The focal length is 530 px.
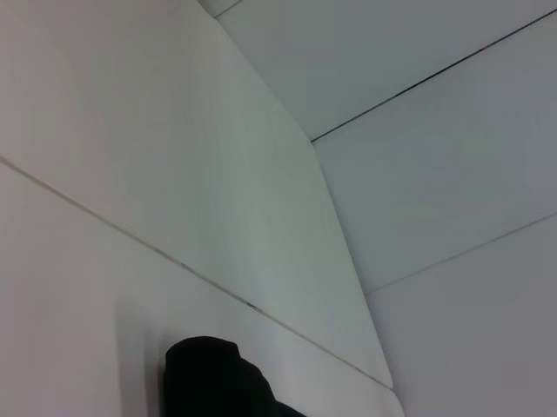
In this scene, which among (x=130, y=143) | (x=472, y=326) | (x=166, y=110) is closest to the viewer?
(x=130, y=143)

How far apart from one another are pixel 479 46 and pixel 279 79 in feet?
1.306

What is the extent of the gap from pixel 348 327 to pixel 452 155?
414 millimetres

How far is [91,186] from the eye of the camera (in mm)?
378

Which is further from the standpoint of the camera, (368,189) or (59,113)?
(368,189)

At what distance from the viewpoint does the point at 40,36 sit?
1.332 ft

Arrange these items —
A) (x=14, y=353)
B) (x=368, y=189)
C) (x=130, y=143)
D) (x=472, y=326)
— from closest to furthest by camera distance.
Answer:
(x=14, y=353) → (x=130, y=143) → (x=472, y=326) → (x=368, y=189)

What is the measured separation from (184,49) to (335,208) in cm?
51.6

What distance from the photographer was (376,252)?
3.333ft

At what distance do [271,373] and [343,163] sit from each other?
2.280 feet

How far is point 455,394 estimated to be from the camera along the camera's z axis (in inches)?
33.24

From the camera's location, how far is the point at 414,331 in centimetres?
92.0

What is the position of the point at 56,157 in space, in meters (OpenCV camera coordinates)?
(-0.145, -0.036, 0.357)

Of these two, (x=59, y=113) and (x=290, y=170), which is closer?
(x=59, y=113)

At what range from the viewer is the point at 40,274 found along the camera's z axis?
0.298m

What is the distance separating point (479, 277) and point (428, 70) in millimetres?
436

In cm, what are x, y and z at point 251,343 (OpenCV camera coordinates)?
(-2.0, 12.2, 49.0)

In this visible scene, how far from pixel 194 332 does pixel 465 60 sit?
88.1cm

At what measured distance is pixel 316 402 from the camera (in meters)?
0.566

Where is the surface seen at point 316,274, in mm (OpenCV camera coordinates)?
(64, 92, 770)

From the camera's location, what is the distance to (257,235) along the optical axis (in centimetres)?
62.5

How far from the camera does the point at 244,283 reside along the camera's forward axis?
534mm

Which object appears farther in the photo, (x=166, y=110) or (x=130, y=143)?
(x=166, y=110)
